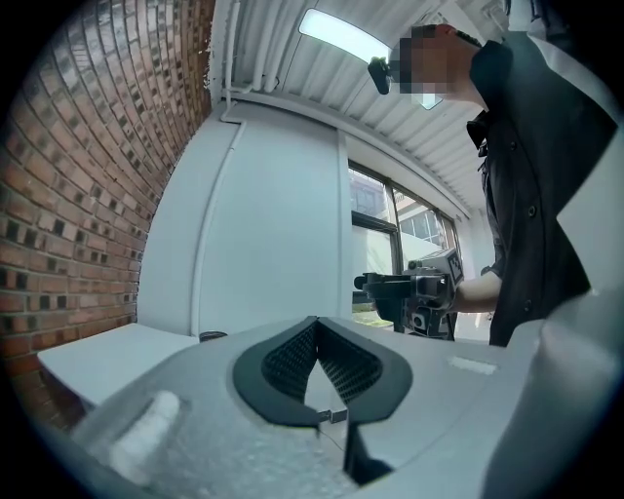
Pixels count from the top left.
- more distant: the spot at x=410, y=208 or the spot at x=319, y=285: the spot at x=410, y=208
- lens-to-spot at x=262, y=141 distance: 39.5 inches
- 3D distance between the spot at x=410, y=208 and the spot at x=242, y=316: 103.3 inches
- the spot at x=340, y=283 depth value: 38.5 inches
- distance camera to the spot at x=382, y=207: 71.4 inches
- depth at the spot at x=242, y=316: 28.7 inches
